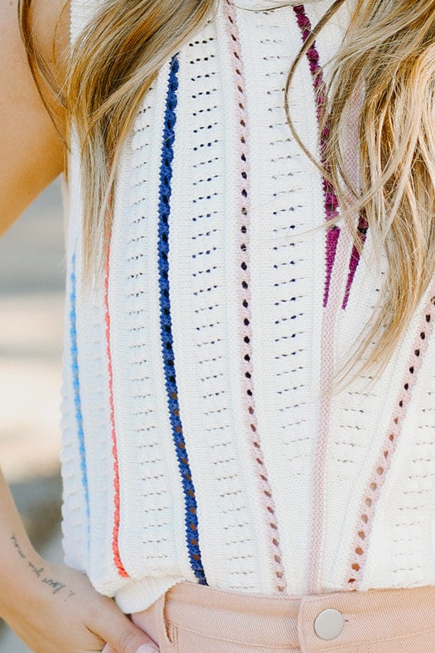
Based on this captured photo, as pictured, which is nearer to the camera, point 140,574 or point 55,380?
point 140,574

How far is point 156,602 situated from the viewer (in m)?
1.42

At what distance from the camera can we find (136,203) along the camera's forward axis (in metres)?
1.39

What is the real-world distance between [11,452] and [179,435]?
364 cm

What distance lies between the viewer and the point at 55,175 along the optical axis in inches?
62.8

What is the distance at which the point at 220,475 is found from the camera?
1363mm

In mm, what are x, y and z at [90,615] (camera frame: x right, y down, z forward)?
(-149, 340, 1477)

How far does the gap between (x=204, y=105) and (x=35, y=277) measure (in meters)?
6.34

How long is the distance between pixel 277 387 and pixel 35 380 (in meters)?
4.53

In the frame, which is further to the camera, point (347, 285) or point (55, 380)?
point (55, 380)

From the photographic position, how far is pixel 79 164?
4.69 feet

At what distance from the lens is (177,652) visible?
1384 mm

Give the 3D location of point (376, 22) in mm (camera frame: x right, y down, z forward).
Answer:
(179, -342, 1397)

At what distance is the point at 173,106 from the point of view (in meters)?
1.38

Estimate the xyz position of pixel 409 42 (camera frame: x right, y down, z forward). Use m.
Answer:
(0.22, -0.32, 1.39)

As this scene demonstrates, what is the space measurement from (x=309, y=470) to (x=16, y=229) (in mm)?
7973

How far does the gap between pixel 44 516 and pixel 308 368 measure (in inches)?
122

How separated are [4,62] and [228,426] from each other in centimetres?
49

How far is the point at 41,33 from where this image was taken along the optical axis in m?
1.44

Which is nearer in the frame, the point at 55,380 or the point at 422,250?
the point at 422,250

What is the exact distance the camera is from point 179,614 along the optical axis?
1390 mm
